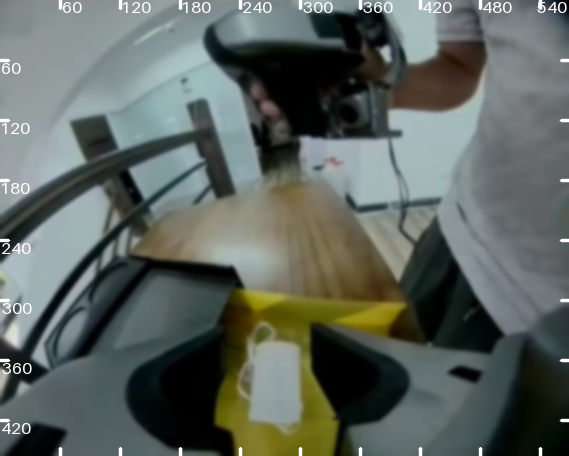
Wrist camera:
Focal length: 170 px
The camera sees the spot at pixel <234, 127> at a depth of 12 feet.
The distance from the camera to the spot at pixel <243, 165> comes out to 13 feet.
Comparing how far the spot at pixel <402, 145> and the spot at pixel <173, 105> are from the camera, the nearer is the spot at pixel <402, 145>.
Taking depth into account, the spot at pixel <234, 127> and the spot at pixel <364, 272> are 14 feet apart.
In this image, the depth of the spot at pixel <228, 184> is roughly 5 feet.
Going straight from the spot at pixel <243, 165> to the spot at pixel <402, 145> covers 11 feet.
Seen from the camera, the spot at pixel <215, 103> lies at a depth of 11 feet.
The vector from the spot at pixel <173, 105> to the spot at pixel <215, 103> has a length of 4 feet.
